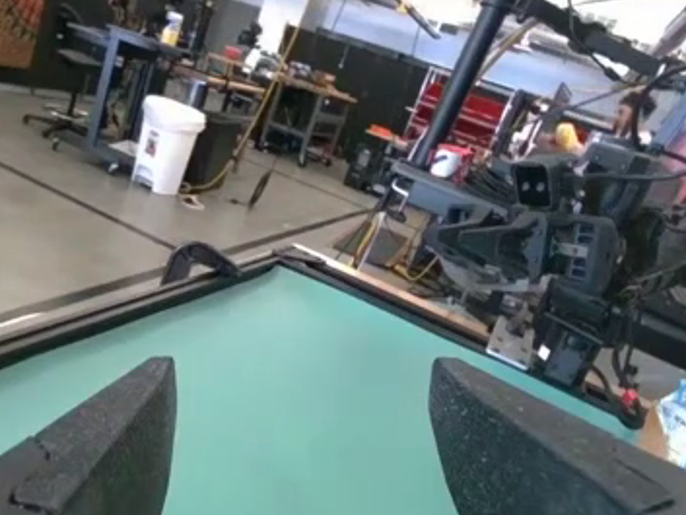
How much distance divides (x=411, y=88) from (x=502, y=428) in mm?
5417

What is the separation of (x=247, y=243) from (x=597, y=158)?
123.33 inches

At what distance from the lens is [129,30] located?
3886 mm

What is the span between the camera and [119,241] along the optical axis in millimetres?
3040

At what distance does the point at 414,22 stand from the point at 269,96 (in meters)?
1.286

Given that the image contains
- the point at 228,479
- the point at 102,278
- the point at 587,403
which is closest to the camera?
the point at 228,479

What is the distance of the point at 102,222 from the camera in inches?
125.56

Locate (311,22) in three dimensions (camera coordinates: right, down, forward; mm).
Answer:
(-275, -1951, 5293)

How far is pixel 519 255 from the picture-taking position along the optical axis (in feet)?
2.019

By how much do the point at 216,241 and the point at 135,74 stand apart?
4.854 ft

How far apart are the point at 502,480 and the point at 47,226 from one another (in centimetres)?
317.6

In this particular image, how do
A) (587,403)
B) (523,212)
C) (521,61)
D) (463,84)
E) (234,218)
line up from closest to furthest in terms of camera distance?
(523,212) → (587,403) → (463,84) → (234,218) → (521,61)

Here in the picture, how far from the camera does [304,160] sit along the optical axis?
544.0 centimetres

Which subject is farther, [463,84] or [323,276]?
[463,84]

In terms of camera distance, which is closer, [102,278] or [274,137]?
[102,278]

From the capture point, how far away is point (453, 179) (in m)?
1.247

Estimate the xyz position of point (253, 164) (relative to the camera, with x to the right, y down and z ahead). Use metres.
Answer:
(-0.766, -0.783, 5.281)

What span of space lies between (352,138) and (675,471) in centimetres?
552.7

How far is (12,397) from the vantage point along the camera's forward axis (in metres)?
0.381

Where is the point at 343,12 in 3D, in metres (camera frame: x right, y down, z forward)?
(-0.019, -1.996, 5.236)

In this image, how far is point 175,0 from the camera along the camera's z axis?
4.023 meters

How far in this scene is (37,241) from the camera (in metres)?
2.699

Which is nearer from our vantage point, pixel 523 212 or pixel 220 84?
pixel 523 212
